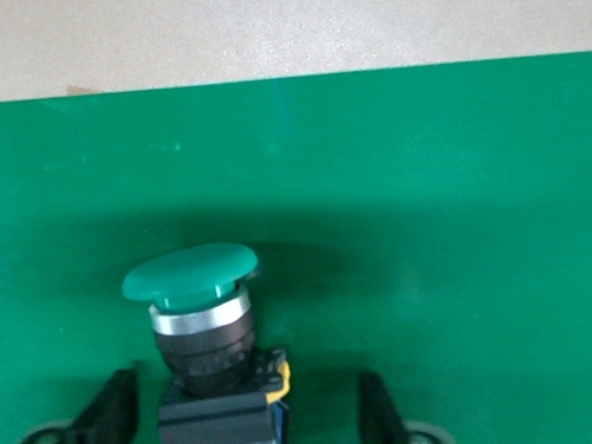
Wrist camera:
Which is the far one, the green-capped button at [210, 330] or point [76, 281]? Point [76, 281]
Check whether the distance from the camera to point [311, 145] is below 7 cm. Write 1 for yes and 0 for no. 0
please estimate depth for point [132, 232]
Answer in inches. 5.7 in
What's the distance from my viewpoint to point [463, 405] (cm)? 15.1 cm
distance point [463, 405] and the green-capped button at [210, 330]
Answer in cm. 8.8 cm
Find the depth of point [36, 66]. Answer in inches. 8.2 in
